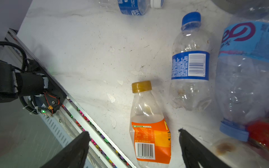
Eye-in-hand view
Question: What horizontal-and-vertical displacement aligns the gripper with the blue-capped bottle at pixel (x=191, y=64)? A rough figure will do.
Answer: Right: 92 mm and up: 44 mm

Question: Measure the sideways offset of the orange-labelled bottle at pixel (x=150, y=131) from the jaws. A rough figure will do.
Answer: Right: 36 mm

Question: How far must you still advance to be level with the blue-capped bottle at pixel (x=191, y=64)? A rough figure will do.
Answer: 79 mm

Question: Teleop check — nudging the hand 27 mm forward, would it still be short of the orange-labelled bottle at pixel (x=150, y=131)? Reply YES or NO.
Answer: YES

